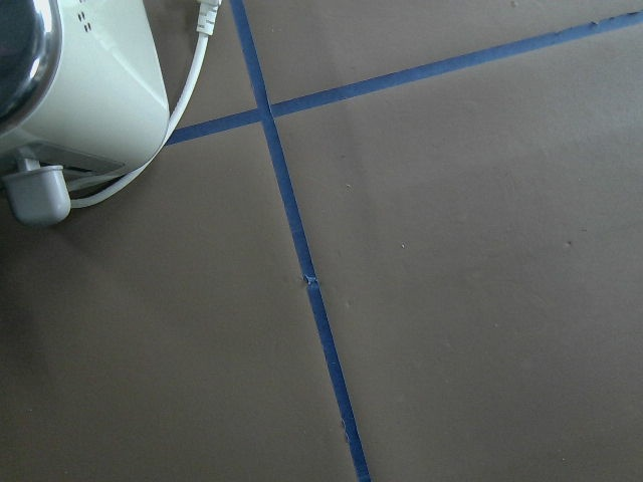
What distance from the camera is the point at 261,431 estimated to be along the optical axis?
36.9 cm

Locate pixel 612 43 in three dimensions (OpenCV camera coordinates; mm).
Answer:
(227, -156, 363)

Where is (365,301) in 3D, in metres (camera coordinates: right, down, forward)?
(0.034, 0.046, 0.367)

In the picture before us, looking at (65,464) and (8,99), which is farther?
(65,464)

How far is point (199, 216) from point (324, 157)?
106 millimetres

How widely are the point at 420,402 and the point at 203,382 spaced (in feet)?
0.565

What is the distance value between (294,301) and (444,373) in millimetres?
132

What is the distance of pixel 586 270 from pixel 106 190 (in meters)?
0.376

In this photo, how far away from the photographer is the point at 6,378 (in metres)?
0.359

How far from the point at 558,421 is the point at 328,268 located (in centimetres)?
22.4

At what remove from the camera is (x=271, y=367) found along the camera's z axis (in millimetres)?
367

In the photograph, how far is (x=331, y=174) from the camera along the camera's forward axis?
361 mm

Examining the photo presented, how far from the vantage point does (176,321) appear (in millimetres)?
362

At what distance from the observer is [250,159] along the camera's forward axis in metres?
0.358

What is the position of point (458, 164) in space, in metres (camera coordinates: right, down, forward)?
(0.106, -0.062, 0.364)

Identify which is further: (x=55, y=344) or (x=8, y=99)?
(x=55, y=344)

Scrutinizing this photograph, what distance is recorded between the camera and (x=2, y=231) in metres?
0.353

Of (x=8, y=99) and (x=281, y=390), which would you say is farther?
(x=281, y=390)

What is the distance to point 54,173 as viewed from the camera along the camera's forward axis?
0.727 ft

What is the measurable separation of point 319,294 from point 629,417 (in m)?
0.272

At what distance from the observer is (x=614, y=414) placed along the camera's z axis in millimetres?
378
